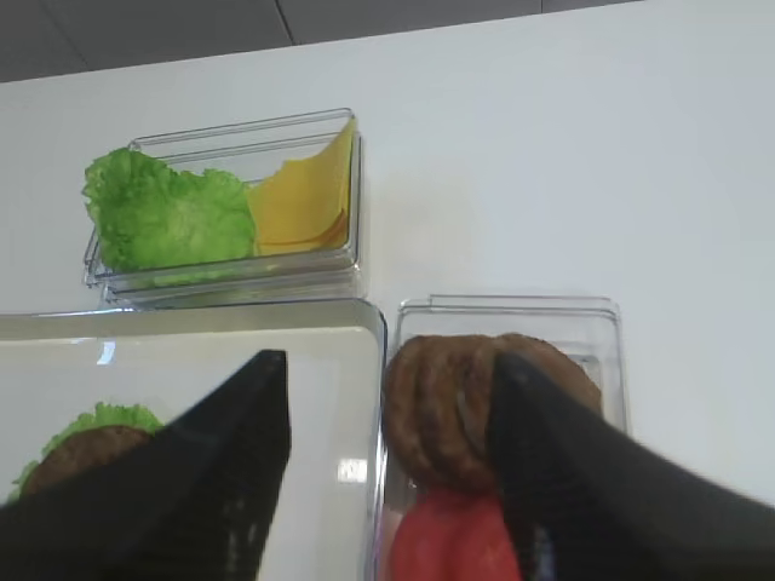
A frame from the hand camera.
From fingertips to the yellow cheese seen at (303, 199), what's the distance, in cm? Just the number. 34.9
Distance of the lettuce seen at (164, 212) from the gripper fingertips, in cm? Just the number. 40.4
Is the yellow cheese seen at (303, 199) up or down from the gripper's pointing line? down
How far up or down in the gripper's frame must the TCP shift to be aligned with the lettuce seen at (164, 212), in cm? down 6.3
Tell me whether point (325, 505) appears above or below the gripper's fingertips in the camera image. below
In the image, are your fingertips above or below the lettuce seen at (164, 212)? below
